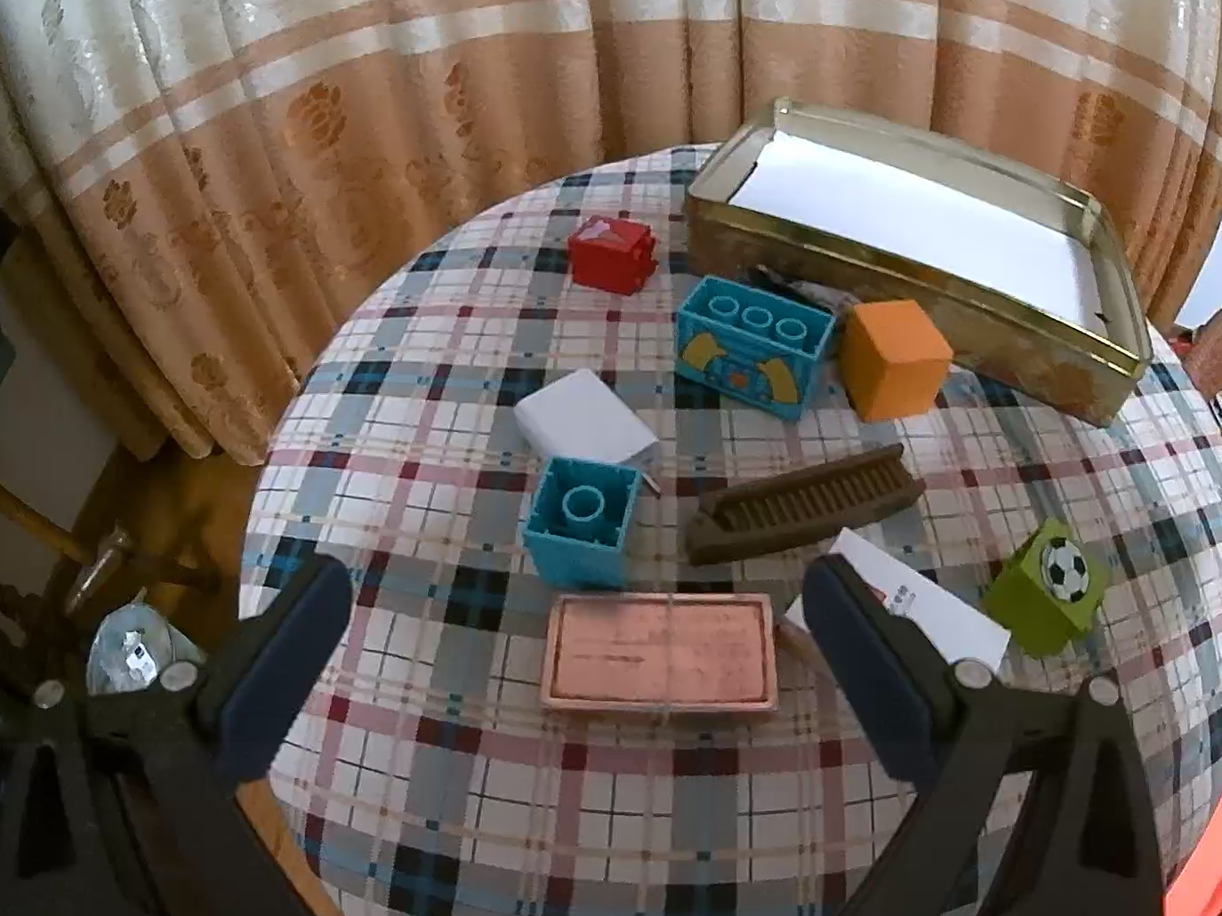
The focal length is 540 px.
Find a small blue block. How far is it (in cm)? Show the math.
Position in the image: (573, 533)
Endpoints: (569, 588), (587, 460)
Apparent span = sqrt((587 - 569)^2 + (588 - 460)^2) = 129 px
True span: about 4.5 cm
Depth = focal length * true span / apparent span = 540 * 4.5 / 129 = 18.8 cm
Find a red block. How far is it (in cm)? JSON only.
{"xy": [613, 252], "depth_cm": 29.0}
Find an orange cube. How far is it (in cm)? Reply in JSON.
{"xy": [894, 356], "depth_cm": 19.8}
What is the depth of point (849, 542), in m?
0.162
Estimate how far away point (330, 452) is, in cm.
23.8
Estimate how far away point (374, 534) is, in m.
0.208
